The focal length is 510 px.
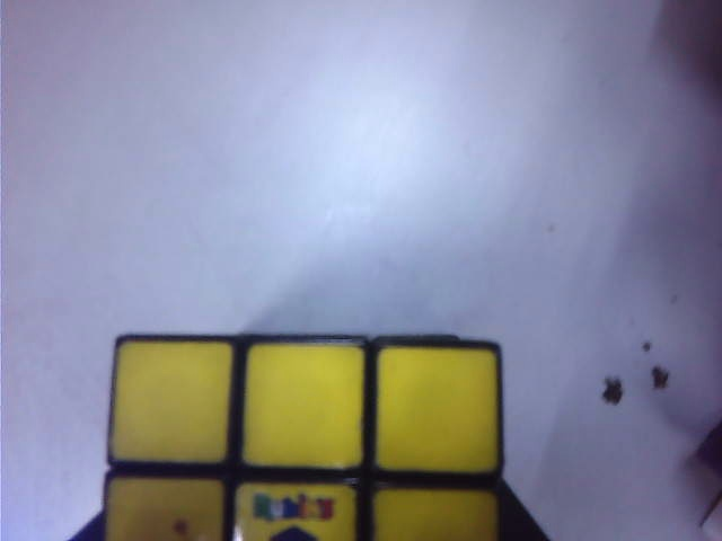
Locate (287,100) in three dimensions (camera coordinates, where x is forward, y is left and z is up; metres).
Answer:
(0.145, 0.023, 0.047)

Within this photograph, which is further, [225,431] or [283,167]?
[283,167]

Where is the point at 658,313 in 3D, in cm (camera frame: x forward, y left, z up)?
(13.0, -7.3, -1.1)

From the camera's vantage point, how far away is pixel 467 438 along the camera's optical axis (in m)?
0.08

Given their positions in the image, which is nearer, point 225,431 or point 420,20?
point 225,431

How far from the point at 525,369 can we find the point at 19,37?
0.17m

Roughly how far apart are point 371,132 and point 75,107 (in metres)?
0.09

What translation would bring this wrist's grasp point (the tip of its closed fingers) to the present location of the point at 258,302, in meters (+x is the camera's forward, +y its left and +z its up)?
(0.042, 0.020, 0.028)

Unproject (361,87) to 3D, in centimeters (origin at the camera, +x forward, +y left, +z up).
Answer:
(14.4, 0.2, 5.1)

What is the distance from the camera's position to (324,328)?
136mm

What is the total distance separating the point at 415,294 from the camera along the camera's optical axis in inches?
5.32

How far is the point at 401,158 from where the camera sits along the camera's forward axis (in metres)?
0.14

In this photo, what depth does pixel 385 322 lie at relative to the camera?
135mm

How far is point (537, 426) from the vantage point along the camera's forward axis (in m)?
0.13

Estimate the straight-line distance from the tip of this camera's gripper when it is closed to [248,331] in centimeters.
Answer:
5.1

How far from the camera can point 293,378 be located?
78mm

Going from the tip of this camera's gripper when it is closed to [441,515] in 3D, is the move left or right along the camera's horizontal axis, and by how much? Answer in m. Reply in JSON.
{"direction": "right", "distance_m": 0.020}

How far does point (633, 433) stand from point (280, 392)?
3.75 inches

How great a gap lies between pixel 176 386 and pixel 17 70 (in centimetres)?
13.1

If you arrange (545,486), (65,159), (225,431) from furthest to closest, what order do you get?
1. (65,159)
2. (545,486)
3. (225,431)

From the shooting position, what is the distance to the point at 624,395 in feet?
0.42

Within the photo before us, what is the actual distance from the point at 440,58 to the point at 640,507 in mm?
126

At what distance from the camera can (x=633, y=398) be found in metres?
0.13

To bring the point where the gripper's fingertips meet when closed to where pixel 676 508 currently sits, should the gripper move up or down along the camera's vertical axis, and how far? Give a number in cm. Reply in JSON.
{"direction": "down", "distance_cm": 2.1}

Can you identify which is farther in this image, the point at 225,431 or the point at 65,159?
the point at 65,159

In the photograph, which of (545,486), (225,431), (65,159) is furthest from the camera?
(65,159)

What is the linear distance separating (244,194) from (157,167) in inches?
1.04
